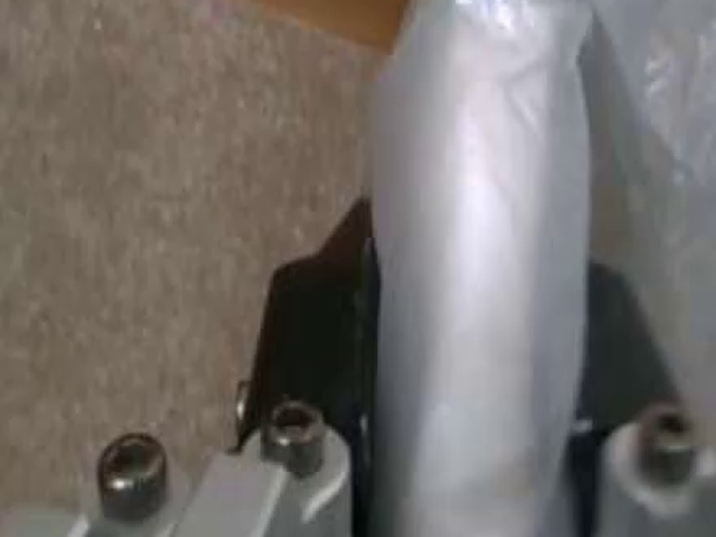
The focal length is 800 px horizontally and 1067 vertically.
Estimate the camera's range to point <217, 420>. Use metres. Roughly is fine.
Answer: Somewhere near 0.35 m.
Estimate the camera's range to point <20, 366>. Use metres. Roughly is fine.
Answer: Somewhere near 0.33 m.
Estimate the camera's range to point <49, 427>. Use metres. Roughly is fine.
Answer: Somewhere near 0.32 m.
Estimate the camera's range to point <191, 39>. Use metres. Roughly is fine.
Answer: Somewhere near 0.40 m.
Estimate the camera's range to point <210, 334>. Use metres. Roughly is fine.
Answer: Somewhere near 0.36 m.
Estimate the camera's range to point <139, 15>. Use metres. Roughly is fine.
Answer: Somewhere near 0.40 m.
